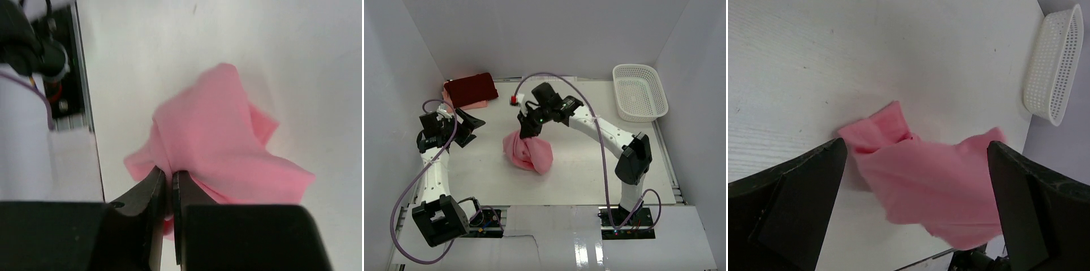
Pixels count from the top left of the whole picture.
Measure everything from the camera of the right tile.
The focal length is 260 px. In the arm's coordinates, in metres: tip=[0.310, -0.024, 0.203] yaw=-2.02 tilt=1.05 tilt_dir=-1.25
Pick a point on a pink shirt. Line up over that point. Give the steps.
Pink shirt: pixel (930, 180)
Where the gripper would land: (779, 105)
Gap right in the picture ~ 0.087 m
Gap up in the picture ~ -0.077 m
Picture right, in the arm's axes = (cos(yaw), sin(yaw)) = (cos(-2.02), sin(-2.02)) = (-0.434, -0.901)
Picture up, in the arm's axes = (-sin(yaw), cos(yaw)) = (0.901, -0.434)
Move = gap right * picture right + gap up * picture up = 0.087 * (-0.434, -0.901) + (-0.077) * (0.901, -0.434) = (-0.107, -0.045) m
Target = tip + move = (0.310, -0.024) + (-0.107, -0.045) = (0.203, -0.069) m
Length of the move = sqrt((-0.107)**2 + (-0.045)**2) = 0.116 m
Lined up to begin with (within 0.02 m)? 0.116 >= 0.02, so no
